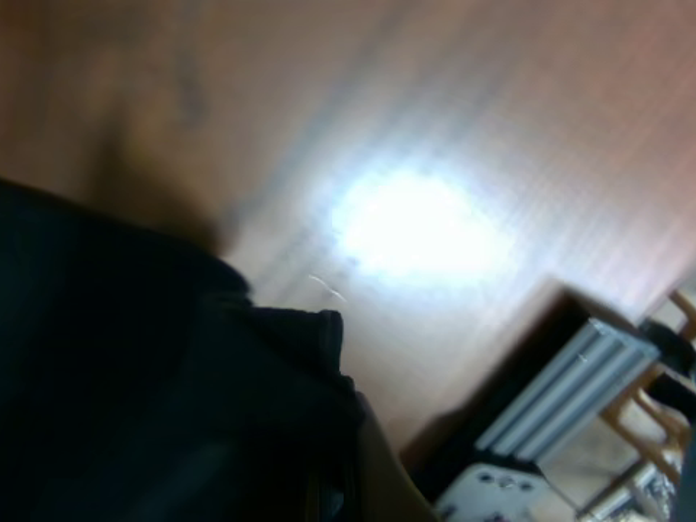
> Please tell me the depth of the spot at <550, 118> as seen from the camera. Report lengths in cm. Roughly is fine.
20 centimetres
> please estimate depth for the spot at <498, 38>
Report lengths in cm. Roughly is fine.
17 centimetres
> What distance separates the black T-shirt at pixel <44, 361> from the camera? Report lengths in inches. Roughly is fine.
8 inches
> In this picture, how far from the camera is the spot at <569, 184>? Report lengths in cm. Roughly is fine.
22 centimetres
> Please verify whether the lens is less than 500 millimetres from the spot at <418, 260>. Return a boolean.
true
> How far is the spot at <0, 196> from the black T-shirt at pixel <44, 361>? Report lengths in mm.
73 millimetres
